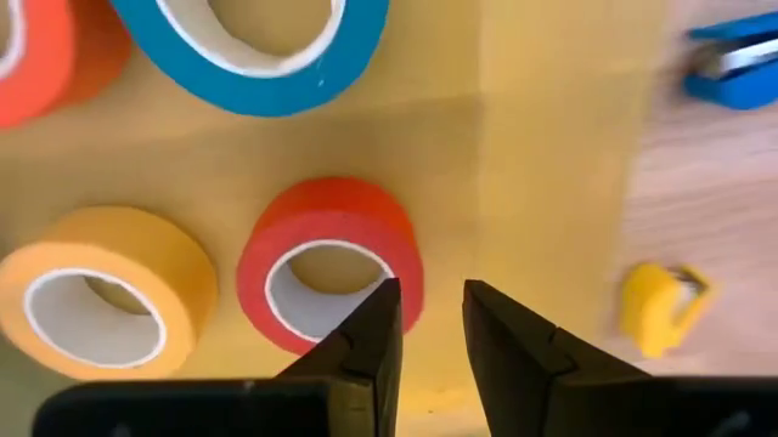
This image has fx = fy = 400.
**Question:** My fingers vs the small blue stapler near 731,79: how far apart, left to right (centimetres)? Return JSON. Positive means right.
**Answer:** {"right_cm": 8.9}

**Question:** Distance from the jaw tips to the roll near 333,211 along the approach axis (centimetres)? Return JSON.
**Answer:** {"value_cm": 1.7}

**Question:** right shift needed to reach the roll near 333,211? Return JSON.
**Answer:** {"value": false}

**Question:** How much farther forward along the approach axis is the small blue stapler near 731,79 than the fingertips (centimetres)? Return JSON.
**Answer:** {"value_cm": 2.6}

